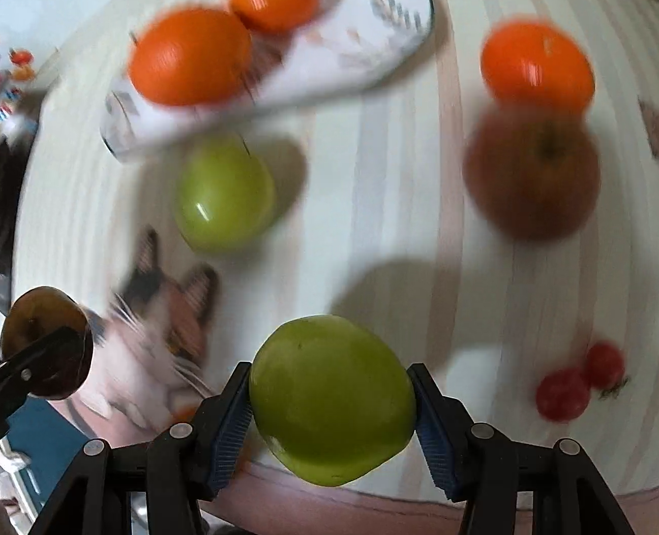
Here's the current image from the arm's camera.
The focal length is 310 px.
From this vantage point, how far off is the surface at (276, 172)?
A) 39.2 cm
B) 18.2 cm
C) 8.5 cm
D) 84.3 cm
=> B
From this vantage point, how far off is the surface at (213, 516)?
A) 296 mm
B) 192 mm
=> B
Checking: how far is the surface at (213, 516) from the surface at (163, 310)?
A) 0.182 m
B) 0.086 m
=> A
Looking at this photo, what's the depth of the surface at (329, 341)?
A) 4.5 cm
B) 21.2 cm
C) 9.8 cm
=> C
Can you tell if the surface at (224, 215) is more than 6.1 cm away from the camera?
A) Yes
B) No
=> A
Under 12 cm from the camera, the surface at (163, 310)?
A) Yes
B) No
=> B
